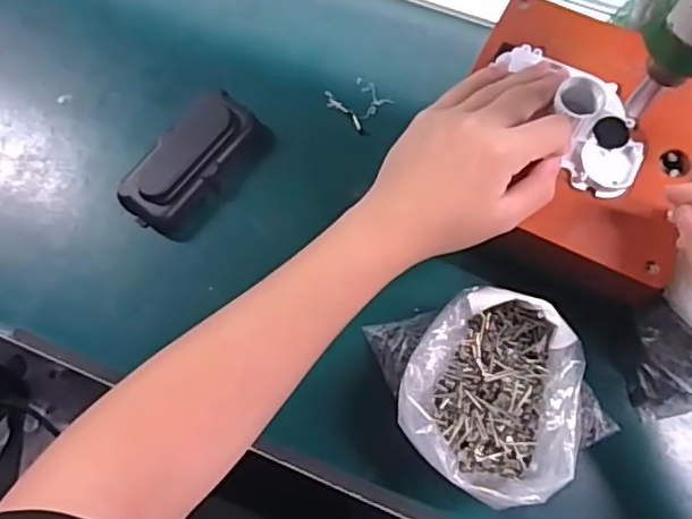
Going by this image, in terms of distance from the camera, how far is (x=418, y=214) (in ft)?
1.109

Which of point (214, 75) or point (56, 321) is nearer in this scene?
point (56, 321)

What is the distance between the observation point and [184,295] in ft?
1.431

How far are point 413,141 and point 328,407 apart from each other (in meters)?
0.176

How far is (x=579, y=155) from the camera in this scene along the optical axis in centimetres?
36.9

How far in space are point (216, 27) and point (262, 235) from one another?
0.569ft

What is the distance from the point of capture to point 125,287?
1.440 feet

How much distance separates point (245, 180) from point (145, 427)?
19.5 cm

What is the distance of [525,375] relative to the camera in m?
0.368

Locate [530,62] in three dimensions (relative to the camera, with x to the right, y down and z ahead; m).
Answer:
(0.112, -0.119, 0.388)

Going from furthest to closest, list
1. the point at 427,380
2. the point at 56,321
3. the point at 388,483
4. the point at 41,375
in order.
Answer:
the point at 41,375
the point at 56,321
the point at 388,483
the point at 427,380

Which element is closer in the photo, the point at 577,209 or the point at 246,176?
the point at 577,209

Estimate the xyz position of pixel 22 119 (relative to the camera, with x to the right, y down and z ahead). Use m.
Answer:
(-0.240, -0.104, 0.474)

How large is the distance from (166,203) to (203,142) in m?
0.049

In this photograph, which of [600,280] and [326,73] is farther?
[326,73]

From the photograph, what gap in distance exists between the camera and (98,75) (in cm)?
48.2

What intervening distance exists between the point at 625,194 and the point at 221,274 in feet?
0.851

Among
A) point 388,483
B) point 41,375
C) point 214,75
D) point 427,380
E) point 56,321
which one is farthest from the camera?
point 41,375

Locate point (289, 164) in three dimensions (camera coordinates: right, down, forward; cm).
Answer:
(-4.0, -6.8, 45.6)

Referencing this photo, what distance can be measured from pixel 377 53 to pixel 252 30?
9.8 cm

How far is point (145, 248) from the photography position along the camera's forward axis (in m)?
0.442

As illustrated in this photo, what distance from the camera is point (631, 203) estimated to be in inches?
14.28

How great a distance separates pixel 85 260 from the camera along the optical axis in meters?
0.447
